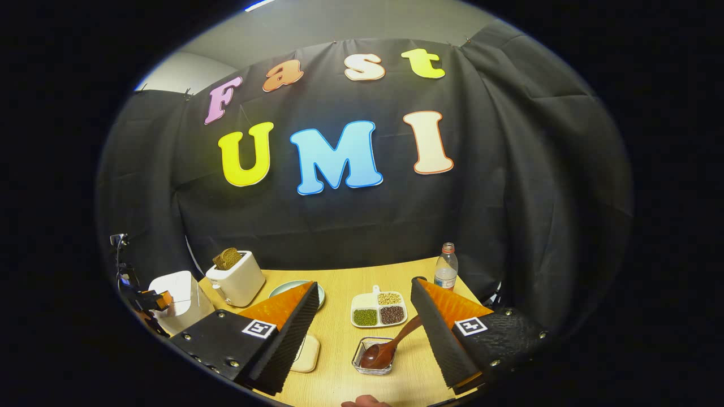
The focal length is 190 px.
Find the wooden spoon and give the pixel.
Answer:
(379,355)

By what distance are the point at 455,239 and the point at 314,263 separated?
649mm

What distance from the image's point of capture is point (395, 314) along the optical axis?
423 mm

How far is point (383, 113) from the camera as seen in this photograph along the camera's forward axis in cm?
67.2

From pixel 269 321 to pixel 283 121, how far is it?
0.828 m

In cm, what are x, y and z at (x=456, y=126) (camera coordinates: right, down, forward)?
(41.7, -41.4, 66.8)

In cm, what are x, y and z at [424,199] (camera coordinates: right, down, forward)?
(25.0, -3.5, 71.6)

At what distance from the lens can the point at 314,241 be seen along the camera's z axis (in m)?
0.750

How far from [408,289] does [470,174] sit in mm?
579

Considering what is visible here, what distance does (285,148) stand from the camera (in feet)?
2.248

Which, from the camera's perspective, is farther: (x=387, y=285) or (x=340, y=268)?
(x=340, y=268)

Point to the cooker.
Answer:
(178, 294)

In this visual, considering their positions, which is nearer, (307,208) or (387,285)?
(387,285)

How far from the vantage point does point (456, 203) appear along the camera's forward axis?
2.349 feet

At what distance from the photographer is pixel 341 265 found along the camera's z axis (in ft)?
2.515

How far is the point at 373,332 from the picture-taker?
373 millimetres

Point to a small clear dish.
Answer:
(357, 357)

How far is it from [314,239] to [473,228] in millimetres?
689

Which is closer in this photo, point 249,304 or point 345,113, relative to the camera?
point 249,304

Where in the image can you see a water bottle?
[447, 268]

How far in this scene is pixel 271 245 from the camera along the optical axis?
29.50 inches
